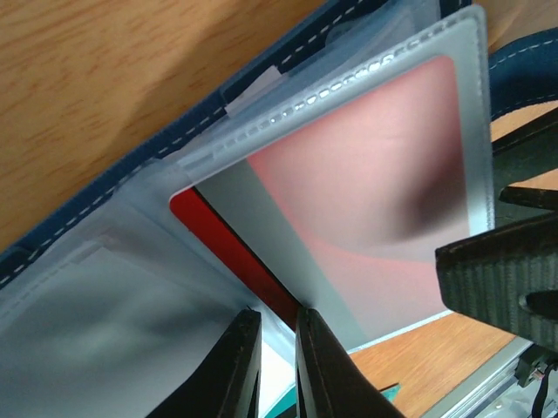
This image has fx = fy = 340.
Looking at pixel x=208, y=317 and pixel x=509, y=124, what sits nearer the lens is pixel x=208, y=317.
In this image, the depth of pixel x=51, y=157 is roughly 2.2 in.
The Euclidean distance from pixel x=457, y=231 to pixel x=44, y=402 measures 3.9 in.
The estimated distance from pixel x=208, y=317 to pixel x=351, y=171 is 1.9 in.
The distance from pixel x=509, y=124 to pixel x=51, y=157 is 5.2 in.
